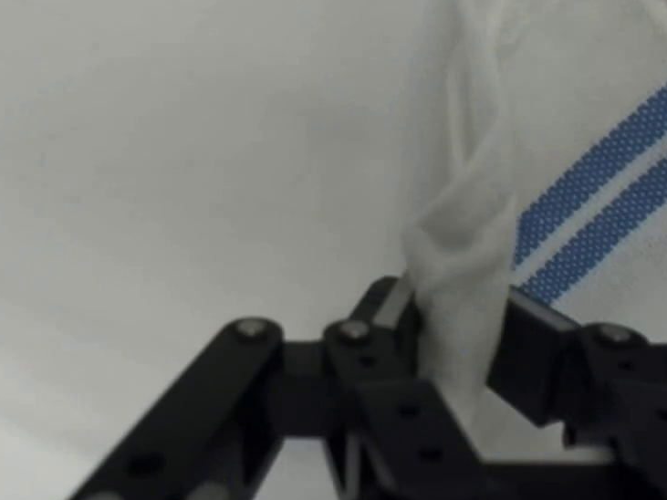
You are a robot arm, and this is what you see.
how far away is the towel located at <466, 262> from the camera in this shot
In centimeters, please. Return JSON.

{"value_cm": 15.3}

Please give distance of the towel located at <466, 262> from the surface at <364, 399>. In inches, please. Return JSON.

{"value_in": 2.4}

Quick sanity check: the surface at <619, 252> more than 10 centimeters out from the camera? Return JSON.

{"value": true}

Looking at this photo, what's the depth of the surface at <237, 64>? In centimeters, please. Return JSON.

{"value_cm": 17.7}

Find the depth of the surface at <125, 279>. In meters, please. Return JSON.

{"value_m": 0.192}

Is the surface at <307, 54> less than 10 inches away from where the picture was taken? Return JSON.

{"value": true}

